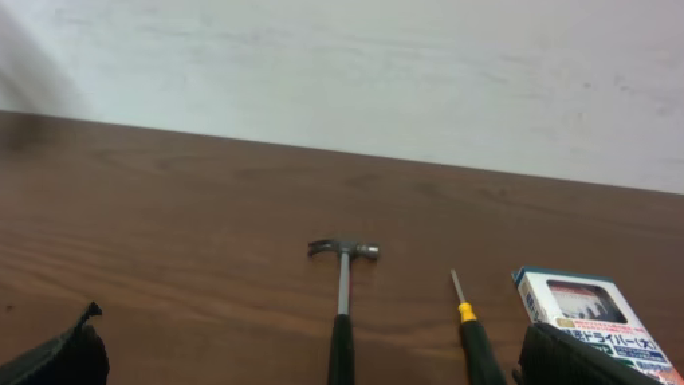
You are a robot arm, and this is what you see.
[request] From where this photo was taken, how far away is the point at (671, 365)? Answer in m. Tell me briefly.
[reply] Its depth is about 0.313 metres.
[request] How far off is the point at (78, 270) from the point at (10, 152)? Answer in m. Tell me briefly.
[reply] My estimate is 0.280 metres.
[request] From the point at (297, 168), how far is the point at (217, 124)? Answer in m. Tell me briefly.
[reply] About 0.143 metres, straight-line.
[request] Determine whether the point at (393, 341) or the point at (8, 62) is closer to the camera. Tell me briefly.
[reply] It's the point at (393, 341).
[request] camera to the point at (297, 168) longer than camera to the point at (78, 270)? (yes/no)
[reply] yes
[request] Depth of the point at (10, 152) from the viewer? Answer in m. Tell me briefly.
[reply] 0.511 metres or so.
